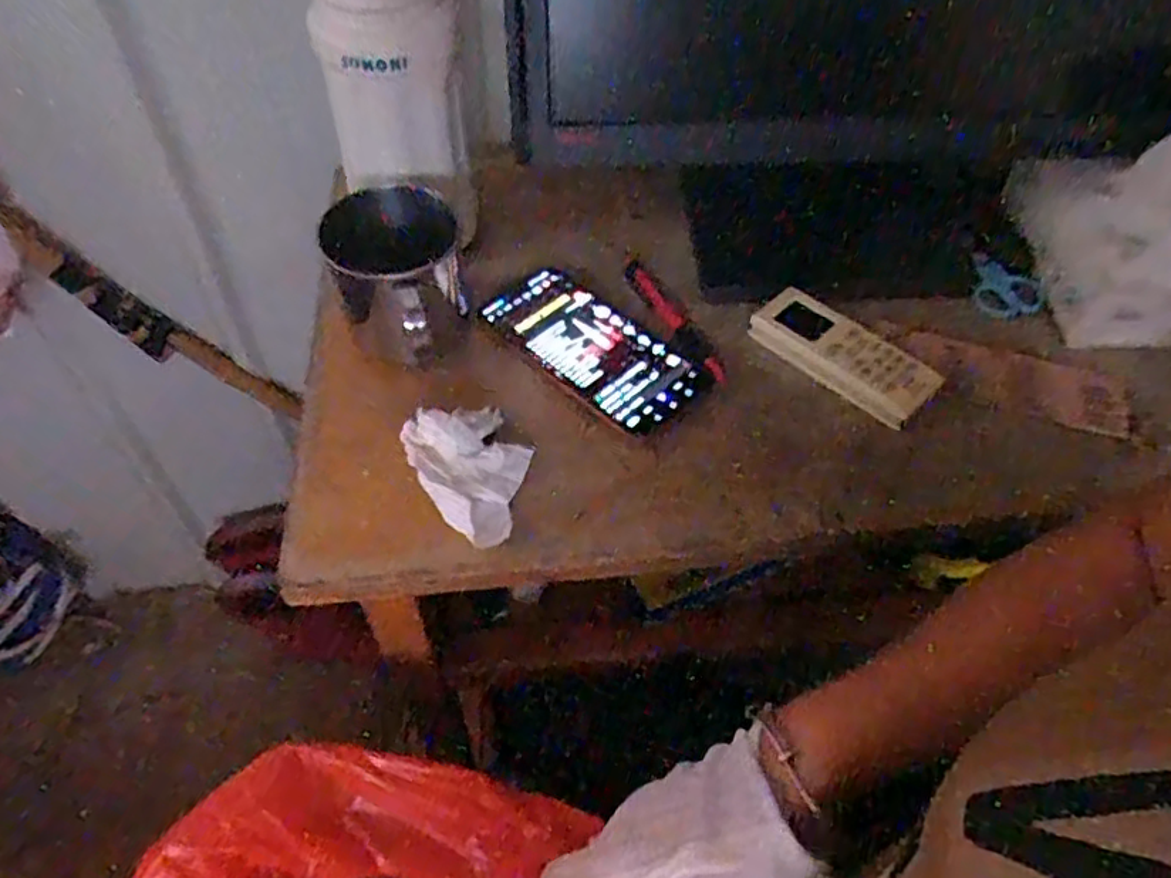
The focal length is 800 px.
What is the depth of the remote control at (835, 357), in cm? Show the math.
Opposite edges: (763, 305), (922, 406)
Real size across the view ≈ 12.6 cm
Apparent size = √((922 - 763)² + (406 - 305)²) = 188 px
Distance = focal length × real size / apparent size = 800 × 12.6 / 188 = 53.6 cm
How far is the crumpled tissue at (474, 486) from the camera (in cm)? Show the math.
Opposite edges: (483, 407), (482, 548)
Real size across the view ≈ 8.4 cm
Apparent size = √((483 - 482)² + (548 - 407)²) = 141 px
Distance = focal length × real size / apparent size = 800 × 8.4 / 141 = 47.7 cm
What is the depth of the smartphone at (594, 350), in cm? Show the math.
Opposite edges: (505, 287), (682, 411)
Real size across the view ≈ 14.7 cm
Apparent size = √((682 - 505)² + (411 - 287)²) = 216 px
Distance = focal length × real size / apparent size = 800 × 14.7 / 216 = 54.4 cm
